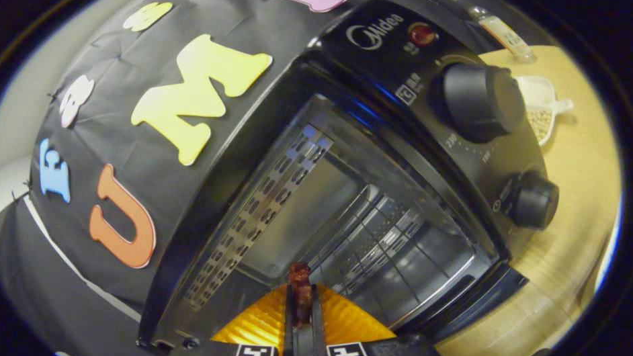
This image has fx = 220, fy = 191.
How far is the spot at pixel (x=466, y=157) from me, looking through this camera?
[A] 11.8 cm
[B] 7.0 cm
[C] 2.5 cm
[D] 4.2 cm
B
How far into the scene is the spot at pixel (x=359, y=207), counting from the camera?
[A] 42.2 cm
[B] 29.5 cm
B
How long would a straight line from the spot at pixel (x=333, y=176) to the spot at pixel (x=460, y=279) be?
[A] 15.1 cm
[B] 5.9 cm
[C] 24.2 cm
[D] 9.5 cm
C
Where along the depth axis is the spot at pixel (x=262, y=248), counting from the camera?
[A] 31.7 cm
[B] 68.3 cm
A
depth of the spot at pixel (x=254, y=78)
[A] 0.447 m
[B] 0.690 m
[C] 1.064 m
A
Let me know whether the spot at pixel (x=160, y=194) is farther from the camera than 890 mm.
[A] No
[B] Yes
A
